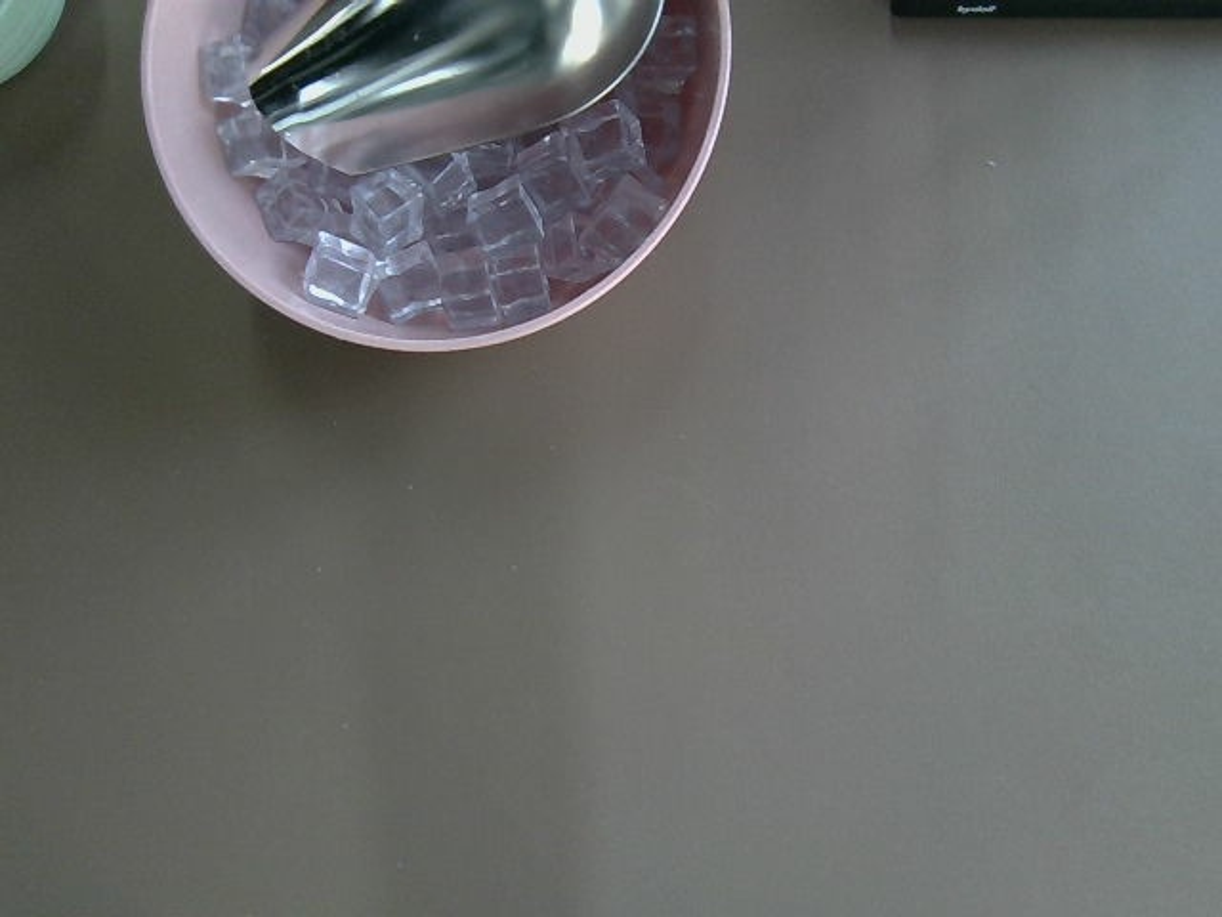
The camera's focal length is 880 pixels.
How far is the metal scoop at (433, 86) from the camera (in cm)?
32.8
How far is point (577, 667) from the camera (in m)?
0.394
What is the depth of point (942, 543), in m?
0.389
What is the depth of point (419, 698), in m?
0.396
